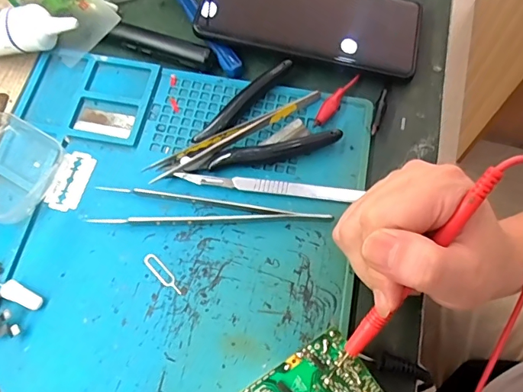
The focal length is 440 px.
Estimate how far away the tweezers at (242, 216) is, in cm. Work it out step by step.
Edges: (84, 217), (333, 217)
True span across the view ~ 16.1 cm
Span in pixels = 333 - 84 = 249 px
Distance from the camera = focal length * true span / span in pixels = 440 * 16.1 / 249 = 28.4 cm
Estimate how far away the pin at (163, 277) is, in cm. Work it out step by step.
Edges: (146, 255), (181, 295)
True span across the view ~ 3.3 cm
Span in pixels = sqrt((181 - 146)**2 + (295 - 255)**2) = 53 px
Distance from the camera = focal length * true span / span in pixels = 440 * 3.3 / 53 = 27.4 cm
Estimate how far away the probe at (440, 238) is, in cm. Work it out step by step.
Edges: (501, 168), (335, 369)
True span across the view ~ 12.7 cm
Span in pixels = sqrt((501 - 335)**2 + (369 - 168)**2) = 261 px
Distance from the camera = focal length * true span / span in pixels = 440 * 12.7 / 261 = 21.4 cm
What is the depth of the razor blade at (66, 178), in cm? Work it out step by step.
Edges: (85, 152), (56, 211)
True span across the view ~ 4.3 cm
Span in pixels = sqrt((85 - 56)**2 + (211 - 152)**2) = 66 px
Distance from the camera = focal length * true span / span in pixels = 440 * 4.3 / 66 = 28.7 cm
